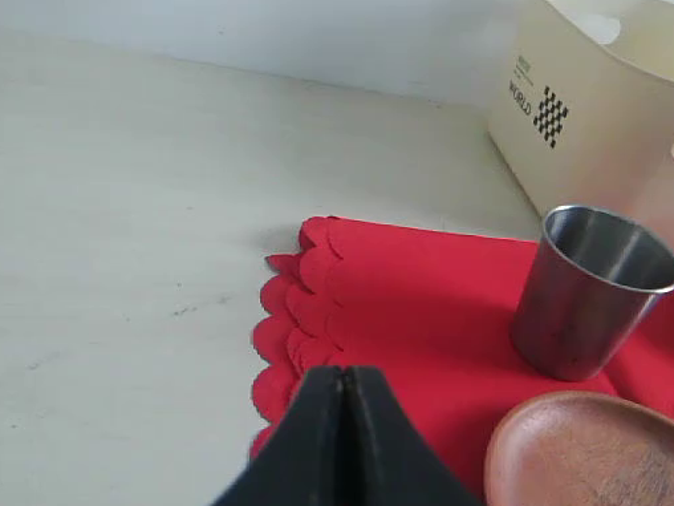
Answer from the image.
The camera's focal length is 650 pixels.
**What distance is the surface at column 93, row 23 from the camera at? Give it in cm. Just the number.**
60.1

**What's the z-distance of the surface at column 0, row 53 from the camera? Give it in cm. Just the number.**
55.9

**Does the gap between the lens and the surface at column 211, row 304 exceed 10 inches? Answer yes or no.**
Yes

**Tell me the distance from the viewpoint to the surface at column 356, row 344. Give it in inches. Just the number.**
14.1

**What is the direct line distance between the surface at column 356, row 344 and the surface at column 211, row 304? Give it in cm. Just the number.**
8.4

